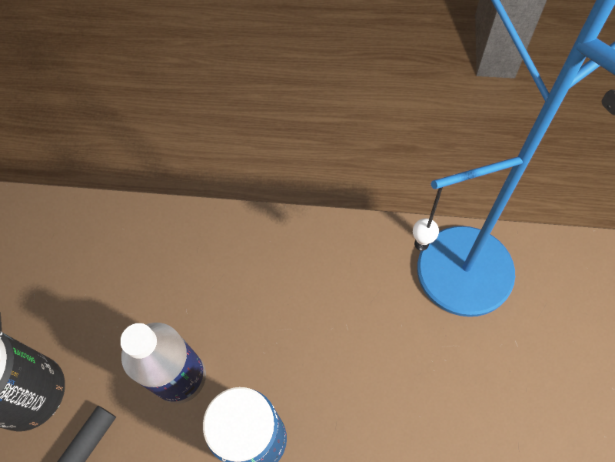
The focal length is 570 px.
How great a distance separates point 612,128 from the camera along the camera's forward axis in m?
1.721

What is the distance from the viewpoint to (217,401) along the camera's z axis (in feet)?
1.717

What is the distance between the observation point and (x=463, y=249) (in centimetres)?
70.8

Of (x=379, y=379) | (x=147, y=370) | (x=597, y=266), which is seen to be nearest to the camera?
(x=147, y=370)

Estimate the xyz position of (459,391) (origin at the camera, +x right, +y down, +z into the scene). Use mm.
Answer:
(173, 182, 646)

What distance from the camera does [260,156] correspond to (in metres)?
1.736

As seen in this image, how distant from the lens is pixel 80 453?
2.011ft

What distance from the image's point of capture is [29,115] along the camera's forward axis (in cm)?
185.2

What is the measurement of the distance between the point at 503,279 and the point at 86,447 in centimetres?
51.5

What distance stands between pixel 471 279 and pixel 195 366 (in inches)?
13.41

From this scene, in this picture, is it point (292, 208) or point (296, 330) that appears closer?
point (296, 330)

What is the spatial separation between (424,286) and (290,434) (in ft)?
0.770

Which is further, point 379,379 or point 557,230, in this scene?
point 557,230

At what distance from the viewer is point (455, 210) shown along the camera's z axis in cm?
162.2

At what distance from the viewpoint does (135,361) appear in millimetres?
539

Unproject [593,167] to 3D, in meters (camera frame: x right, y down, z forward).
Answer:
(0.838, -0.186, 1.664)

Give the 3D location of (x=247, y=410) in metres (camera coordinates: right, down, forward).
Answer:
(-0.054, 0.164, 0.518)

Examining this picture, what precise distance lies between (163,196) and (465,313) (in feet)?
1.394

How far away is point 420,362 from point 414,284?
9.7 centimetres

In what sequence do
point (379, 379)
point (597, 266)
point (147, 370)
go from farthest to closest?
point (597, 266)
point (379, 379)
point (147, 370)

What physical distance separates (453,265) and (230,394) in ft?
1.064

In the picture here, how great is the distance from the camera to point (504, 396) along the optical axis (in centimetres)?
64.1
